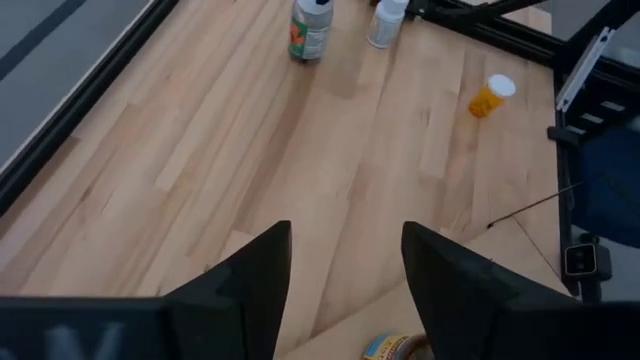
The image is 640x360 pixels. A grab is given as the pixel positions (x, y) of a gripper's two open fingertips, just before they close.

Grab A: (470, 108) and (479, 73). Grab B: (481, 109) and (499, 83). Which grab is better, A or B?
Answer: B

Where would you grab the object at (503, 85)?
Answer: [[476, 84], [506, 109]]

